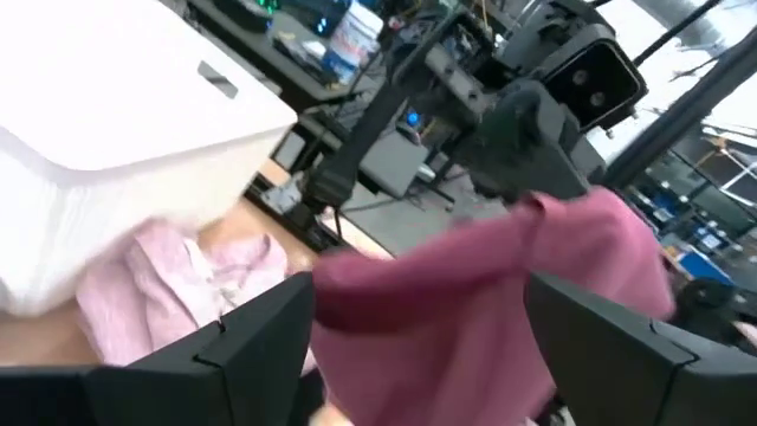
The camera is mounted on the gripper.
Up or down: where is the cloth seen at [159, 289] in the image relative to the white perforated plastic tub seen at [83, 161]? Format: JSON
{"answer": "down"}
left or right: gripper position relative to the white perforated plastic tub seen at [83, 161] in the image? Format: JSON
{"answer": "right"}
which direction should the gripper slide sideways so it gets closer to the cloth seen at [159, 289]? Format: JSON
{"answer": "left"}
